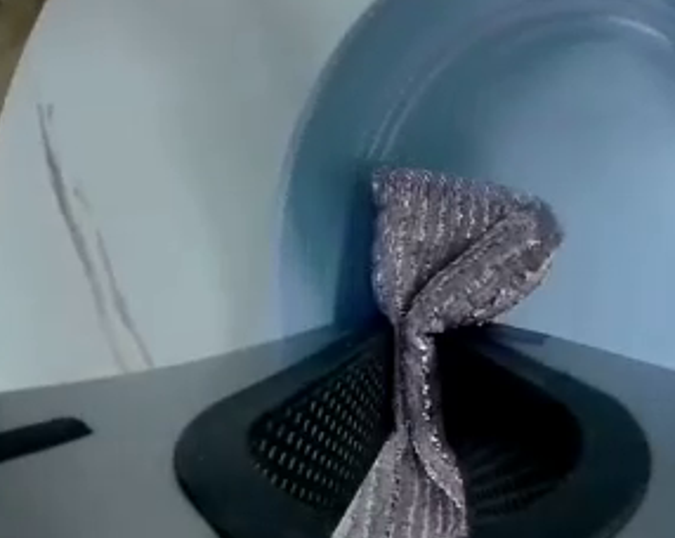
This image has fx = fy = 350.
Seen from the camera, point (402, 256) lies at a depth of eleven centimetres.
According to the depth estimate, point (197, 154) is thirteen centimetres from the camera.
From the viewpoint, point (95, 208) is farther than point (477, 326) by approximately three centimetres.
